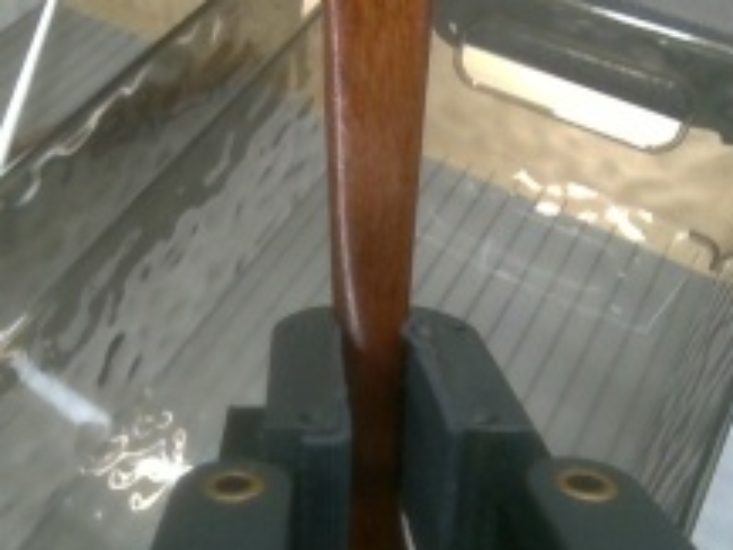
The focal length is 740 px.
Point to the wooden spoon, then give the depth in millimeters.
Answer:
(373, 129), 84 millimeters

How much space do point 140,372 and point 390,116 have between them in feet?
0.57

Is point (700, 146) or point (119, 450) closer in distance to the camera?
point (119, 450)

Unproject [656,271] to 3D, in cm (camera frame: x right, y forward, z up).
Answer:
(10.5, 27.8, 0.1)

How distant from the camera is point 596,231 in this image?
28.8cm

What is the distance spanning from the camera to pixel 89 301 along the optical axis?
7.62 inches

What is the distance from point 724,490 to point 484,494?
19.2 centimetres

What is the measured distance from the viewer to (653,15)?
147.8cm

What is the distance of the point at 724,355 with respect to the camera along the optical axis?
0.638 ft

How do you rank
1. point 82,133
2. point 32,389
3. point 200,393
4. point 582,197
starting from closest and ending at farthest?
point 32,389 → point 82,133 → point 200,393 → point 582,197

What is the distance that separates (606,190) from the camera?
0.29 meters

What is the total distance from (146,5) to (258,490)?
0.34m

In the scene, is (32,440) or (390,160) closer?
(390,160)

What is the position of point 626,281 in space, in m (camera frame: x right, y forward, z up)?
(0.093, 0.275, -0.003)

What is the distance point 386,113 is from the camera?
8.4 cm

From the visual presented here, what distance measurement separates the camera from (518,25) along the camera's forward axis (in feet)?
0.87

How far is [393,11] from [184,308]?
0.580 feet

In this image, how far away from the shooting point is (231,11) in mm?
258
